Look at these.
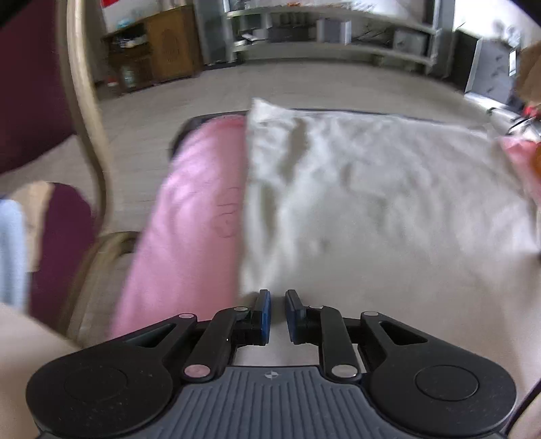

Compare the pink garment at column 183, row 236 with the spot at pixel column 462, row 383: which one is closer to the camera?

the spot at pixel column 462, row 383

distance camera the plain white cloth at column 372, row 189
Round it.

22 cm

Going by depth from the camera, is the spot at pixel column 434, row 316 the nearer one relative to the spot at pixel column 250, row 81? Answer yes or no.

yes

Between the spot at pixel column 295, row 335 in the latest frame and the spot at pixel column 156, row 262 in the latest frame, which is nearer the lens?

the spot at pixel column 295, row 335 in the latest frame

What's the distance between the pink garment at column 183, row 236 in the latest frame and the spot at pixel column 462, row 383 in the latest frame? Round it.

21 cm

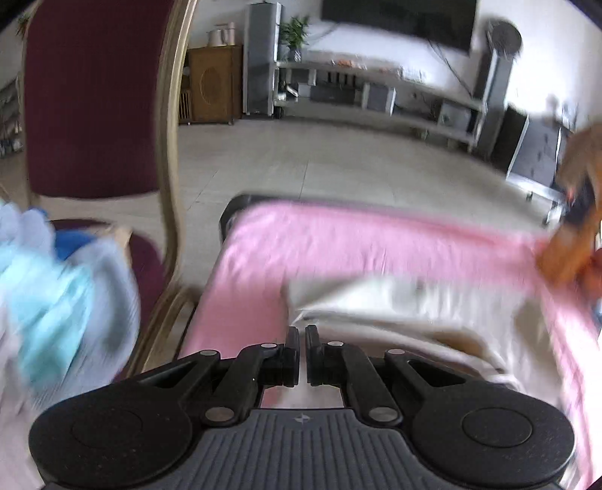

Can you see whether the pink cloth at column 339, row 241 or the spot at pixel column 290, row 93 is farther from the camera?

the spot at pixel column 290, row 93

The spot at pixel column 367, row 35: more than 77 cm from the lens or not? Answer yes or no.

yes

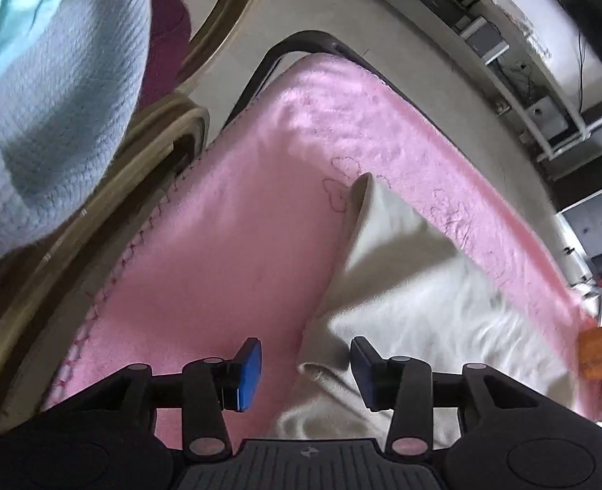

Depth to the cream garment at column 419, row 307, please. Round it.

21 cm

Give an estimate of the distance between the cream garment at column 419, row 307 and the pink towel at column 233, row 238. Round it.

12 cm

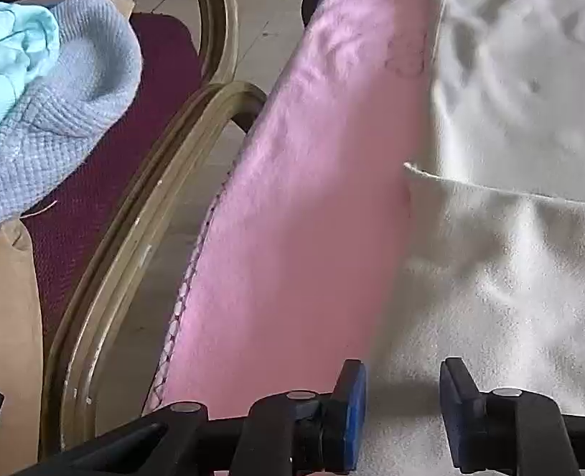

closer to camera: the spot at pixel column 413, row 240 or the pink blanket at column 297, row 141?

the spot at pixel column 413, row 240

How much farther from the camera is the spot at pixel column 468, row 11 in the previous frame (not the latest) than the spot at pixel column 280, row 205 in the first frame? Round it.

127 cm

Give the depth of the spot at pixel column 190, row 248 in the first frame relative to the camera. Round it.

20 cm

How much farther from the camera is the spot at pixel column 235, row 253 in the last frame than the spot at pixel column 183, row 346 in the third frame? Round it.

11 cm

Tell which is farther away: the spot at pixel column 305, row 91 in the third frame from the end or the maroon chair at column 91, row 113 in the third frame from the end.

the spot at pixel column 305, row 91 in the third frame from the end

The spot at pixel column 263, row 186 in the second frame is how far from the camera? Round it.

121 cm

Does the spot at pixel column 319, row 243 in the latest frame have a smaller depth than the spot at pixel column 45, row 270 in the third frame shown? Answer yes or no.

no

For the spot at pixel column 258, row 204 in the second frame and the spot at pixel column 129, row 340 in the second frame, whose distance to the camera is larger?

the spot at pixel column 258, row 204 in the second frame

